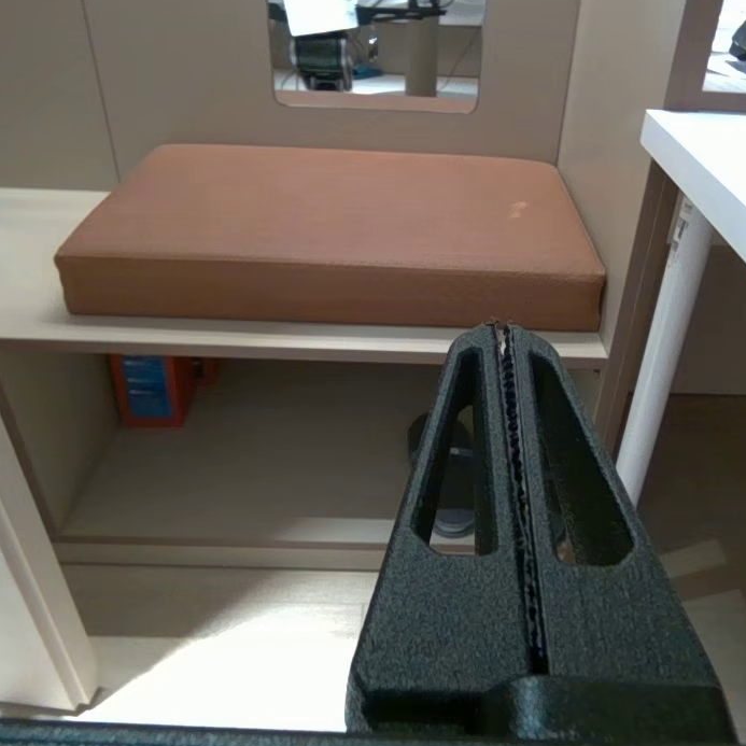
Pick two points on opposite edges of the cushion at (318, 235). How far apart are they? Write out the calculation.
Actual size: about 69.3 cm
Edges: (76, 227), (592, 245)
Size in pixels = sqrt((592 - 76)^2 + (245 - 227)^2) = 516 px
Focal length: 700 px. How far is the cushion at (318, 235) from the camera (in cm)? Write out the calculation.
Depth = focal length * actual size / size in pixels = 700 * 69.3 / 516 = 94.0 cm
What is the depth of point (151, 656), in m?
0.994
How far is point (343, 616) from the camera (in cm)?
106.2
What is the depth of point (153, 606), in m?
1.056
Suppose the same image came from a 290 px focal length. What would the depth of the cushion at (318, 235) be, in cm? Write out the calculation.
Depth = focal length * actual size / size in pixels = 290 * 69.3 / 516 = 38.9 cm
